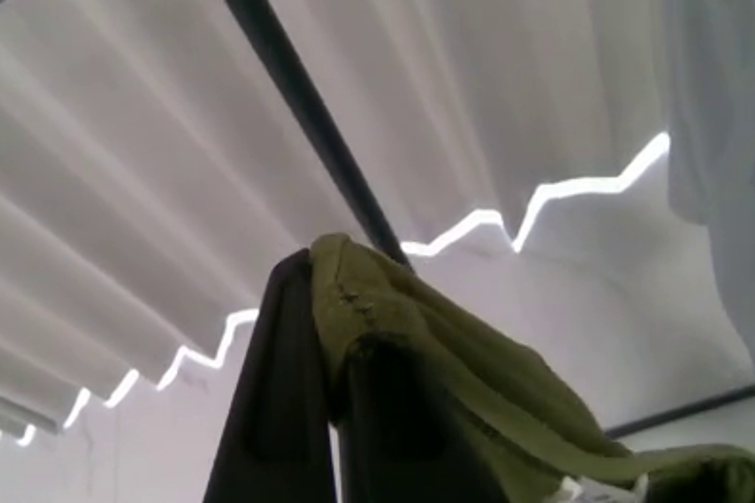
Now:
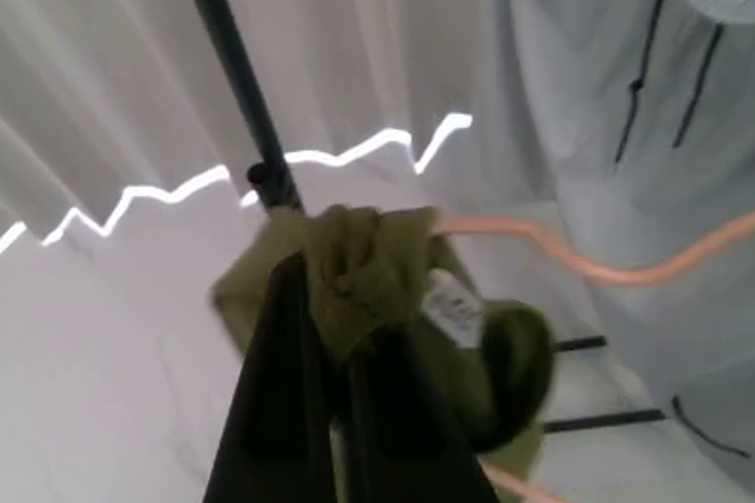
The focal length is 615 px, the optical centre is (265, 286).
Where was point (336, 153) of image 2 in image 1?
[426, 242]
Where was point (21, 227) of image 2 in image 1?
[135, 374]
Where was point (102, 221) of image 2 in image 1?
[212, 354]
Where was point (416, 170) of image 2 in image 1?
[515, 248]
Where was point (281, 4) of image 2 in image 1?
[350, 119]
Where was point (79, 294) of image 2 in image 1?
[200, 427]
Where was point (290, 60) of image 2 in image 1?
[367, 166]
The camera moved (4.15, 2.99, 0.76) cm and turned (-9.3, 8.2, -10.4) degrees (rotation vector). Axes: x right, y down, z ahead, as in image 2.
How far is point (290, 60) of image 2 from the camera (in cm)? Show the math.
In image 1: (367, 166)
Lens distortion: small
Corrected for the turn = (367, 166) rotated by (9.3, -8.2, 10.4) degrees = (311, 75)
Disparity in x = 311 - 290 = 21 px
Pixels from centre = 311 - 265 = 46 px
Depth = (focal length · move right - pixels from centre · move ahead) / disparity = (615 · 4.15 - 46 · 0.76) / 21 = (2552.25 - 34.96) / 21 = 2517.29 / 21 = 119.9 cm
